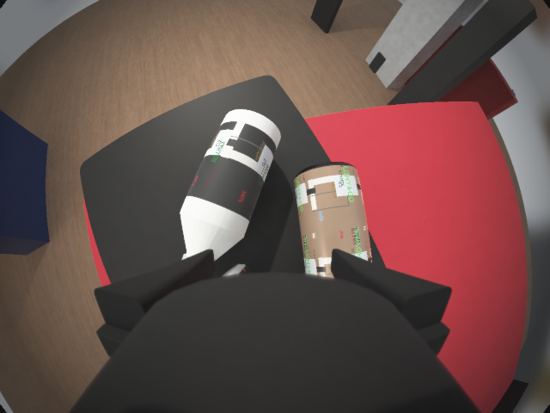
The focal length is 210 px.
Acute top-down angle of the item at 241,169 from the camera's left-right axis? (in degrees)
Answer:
71
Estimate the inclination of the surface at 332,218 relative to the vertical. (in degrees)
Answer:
64
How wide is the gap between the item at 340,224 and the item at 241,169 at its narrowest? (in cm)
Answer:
2.6
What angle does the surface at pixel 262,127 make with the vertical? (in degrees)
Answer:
66
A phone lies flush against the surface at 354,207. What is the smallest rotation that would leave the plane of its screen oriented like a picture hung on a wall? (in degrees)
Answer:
76
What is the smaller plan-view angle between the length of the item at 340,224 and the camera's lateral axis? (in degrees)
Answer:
83
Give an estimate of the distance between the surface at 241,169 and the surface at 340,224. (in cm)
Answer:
9.2
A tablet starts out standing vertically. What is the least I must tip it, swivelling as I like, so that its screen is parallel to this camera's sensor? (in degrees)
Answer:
76
